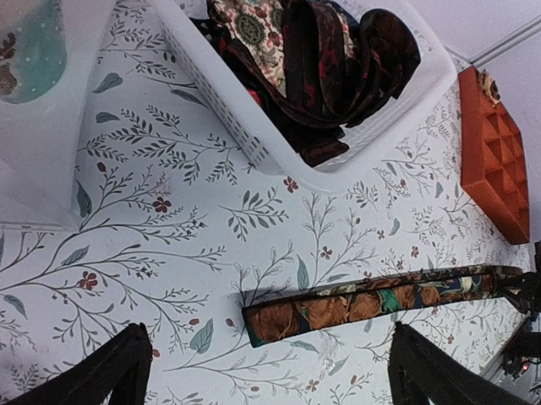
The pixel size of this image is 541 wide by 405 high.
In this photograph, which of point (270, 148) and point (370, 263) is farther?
point (370, 263)

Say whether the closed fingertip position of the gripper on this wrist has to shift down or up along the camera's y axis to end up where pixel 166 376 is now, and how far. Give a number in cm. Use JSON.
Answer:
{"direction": "down", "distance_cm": 9.8}

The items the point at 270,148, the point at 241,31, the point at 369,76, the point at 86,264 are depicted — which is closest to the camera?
the point at 270,148

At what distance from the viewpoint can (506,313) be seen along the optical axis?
43.9cm

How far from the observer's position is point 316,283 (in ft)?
0.903

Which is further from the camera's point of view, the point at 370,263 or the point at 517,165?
the point at 517,165

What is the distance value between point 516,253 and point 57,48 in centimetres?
86.1

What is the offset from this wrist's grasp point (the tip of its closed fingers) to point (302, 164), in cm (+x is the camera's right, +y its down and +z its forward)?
(2.0, -7.2, 7.8)

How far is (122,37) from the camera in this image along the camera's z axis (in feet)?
0.819

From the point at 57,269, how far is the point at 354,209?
30.0 cm

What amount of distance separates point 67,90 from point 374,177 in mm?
339

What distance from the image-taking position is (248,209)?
0.265 m

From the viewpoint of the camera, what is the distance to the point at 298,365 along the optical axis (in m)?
0.248

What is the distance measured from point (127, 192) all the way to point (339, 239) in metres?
0.213

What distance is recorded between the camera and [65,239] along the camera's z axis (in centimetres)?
19.4

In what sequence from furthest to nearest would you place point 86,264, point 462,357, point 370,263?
point 462,357 > point 370,263 > point 86,264

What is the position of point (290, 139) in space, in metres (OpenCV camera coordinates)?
(0.020, -0.052, 0.253)

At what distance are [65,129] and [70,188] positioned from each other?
0.154 ft

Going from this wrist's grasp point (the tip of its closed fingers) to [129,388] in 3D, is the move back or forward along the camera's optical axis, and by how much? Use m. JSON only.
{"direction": "back", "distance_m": 0.017}

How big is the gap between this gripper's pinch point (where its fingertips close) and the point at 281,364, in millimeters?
182

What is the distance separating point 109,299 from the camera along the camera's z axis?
0.653 feet

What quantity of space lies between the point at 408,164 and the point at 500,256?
337 millimetres

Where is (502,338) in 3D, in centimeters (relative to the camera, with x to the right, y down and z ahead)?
(49.6, 29.7, 41.9)

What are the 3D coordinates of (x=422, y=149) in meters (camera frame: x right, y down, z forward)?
(0.238, -0.075, 0.398)

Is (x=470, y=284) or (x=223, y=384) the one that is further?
(x=470, y=284)

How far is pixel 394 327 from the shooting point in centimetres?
30.4

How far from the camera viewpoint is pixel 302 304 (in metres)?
0.250
